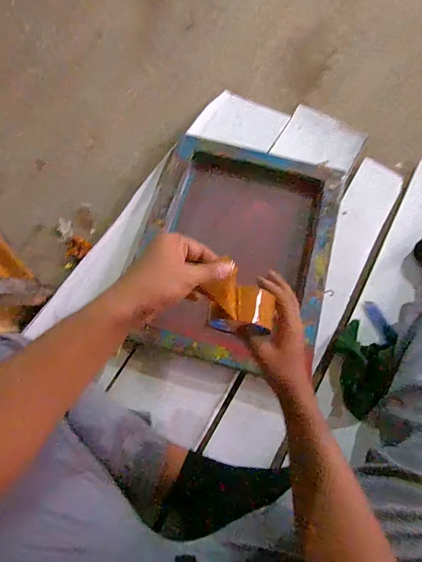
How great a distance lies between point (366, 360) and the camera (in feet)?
2.204

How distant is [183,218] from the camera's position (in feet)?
2.526

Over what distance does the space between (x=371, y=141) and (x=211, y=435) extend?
923 mm

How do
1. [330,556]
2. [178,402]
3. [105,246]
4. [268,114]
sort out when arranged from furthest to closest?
1. [268,114]
2. [105,246]
3. [178,402]
4. [330,556]

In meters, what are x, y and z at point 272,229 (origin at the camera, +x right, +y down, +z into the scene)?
(0.126, -0.107, 0.763)

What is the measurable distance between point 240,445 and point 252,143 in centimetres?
63.5

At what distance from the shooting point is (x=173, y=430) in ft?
2.122

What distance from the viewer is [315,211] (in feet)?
2.504

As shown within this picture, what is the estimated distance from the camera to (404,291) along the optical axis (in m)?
0.720

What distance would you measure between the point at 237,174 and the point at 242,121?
6.15 inches

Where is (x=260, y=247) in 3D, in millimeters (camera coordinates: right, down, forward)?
(99, -68, 747)

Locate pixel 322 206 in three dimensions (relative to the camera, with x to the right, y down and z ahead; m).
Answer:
(0.231, -0.155, 0.765)

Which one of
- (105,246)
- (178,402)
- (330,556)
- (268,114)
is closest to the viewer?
(330,556)

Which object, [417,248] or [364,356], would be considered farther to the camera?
[417,248]

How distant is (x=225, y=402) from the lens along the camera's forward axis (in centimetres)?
66.3

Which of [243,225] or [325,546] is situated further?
[243,225]

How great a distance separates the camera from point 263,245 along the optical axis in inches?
29.50

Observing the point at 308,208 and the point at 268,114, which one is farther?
the point at 268,114

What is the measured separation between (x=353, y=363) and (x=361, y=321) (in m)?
0.085

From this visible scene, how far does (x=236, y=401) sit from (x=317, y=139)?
603 millimetres

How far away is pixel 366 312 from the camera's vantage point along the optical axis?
0.721 m

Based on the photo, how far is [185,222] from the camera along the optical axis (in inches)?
30.19

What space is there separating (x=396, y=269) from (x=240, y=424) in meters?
0.434
